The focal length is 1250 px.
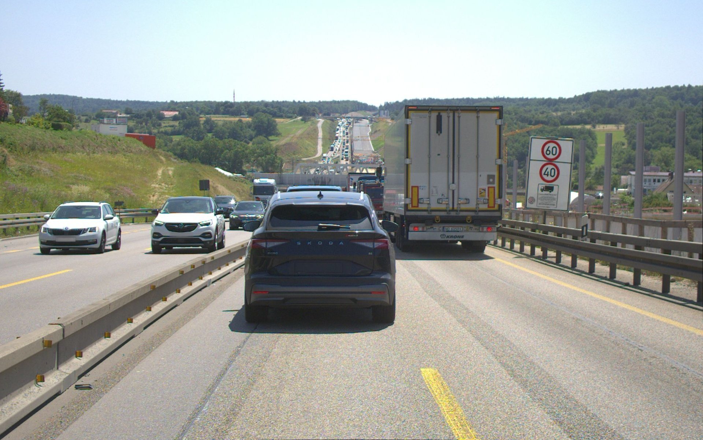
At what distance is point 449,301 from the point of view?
61.7 ft

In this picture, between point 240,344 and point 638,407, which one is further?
point 240,344

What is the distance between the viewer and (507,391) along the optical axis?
1007 centimetres

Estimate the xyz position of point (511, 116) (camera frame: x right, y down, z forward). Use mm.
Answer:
(4228, -2547, 32610)

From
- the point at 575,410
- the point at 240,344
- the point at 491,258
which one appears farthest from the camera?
the point at 491,258

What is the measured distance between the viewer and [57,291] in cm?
1991

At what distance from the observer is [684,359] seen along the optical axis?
479 inches

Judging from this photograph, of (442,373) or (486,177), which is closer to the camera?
(442,373)

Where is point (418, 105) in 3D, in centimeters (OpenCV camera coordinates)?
(182, -286, 3280)

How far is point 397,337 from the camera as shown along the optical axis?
13930 millimetres

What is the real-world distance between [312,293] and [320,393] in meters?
4.15

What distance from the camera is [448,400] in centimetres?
960

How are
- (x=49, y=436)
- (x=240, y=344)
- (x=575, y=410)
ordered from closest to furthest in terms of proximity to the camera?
(x=49, y=436), (x=575, y=410), (x=240, y=344)

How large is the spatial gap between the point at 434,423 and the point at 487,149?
24.8m

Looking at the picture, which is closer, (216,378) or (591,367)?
(216,378)

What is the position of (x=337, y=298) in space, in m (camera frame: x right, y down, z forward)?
(-0.13, 0.91, 13.91)

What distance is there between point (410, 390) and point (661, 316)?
24.5ft

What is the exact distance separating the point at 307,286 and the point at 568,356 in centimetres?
314

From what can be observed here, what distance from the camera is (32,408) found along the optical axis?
8378mm

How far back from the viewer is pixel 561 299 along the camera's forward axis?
64.0ft

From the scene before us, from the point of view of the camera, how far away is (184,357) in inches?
471

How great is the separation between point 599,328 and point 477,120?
59.9 feet

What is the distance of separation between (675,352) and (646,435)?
4.70m
